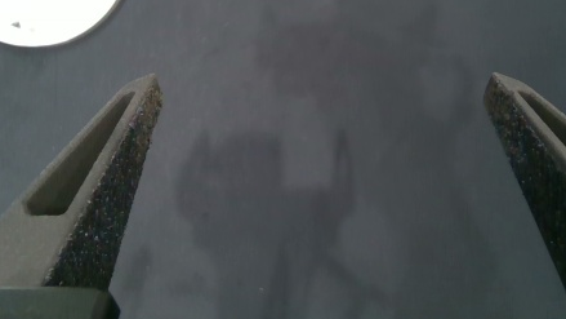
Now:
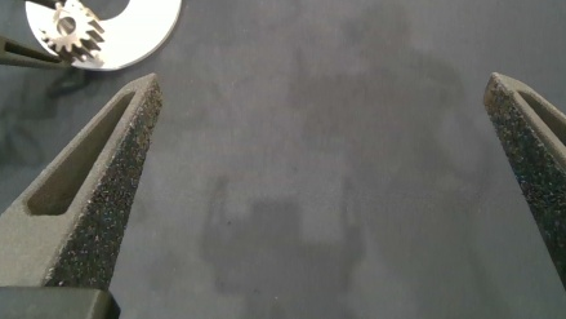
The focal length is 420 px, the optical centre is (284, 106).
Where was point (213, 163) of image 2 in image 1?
[186, 144]
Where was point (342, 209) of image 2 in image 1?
[330, 183]
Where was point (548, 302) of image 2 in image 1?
[537, 258]
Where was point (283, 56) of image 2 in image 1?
[255, 17]
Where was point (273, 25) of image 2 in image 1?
out of view
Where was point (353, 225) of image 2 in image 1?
[343, 198]
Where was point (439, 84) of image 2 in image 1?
[429, 41]
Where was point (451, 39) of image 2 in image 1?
out of view
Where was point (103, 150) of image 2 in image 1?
on the gripper
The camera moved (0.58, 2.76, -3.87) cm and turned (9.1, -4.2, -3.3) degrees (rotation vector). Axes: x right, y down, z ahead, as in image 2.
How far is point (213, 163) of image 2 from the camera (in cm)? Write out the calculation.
Same point in image 1: (186, 144)
Lens distortion: small
Corrected for the turn = (186, 144) rotated by (-9.1, 4.2, 3.3) degrees = (212, 207)
Parallax in y = 207 − 163 = 44 px
Pixels from centre = 207 − 106 = 101 px
Depth = (focal length × move down − pixels from centre × move ahead) ÷ parallax = (420 × 2.76 − 101 × (-3.87)) ÷ 44 = (1159.2 − (-390.87)) ÷ 44 = 1550.07 ÷ 44 = 35.2 cm
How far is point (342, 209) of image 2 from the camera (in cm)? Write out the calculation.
Same point in image 1: (330, 183)
Lens distortion: small
Corrected for the turn = (330, 183) rotated by (-9.1, 4.2, 3.3) degrees = (357, 260)
Parallax in y = 260 − 209 = 51 px
Pixels from centre = 260 − 106 = 154 px
Depth = (focal length × move down − pixels from centre × move ahead) ÷ parallax = (420 × 2.76 − 154 × (-3.87)) ÷ 51 = (1159.2 − (-595.98)) ÷ 51 = 1755.18 ÷ 51 = 34.4 cm
